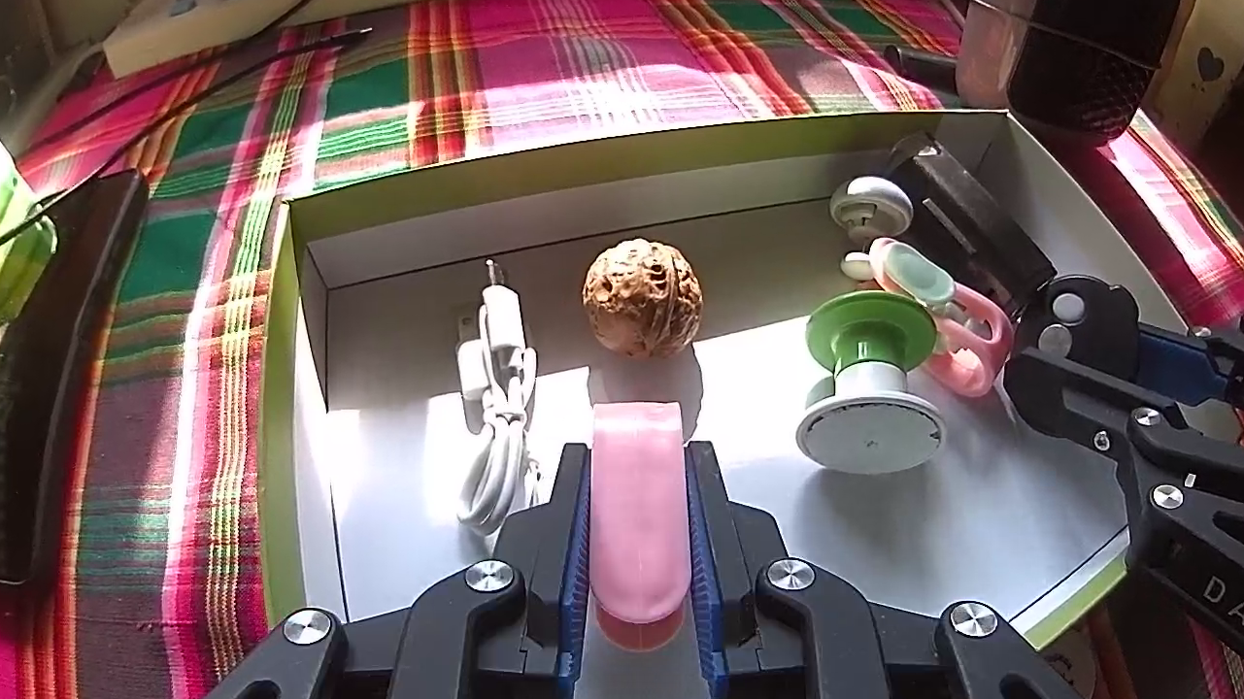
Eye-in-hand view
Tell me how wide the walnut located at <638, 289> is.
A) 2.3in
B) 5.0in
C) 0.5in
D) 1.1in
D
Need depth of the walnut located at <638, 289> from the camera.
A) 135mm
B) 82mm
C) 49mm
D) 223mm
A
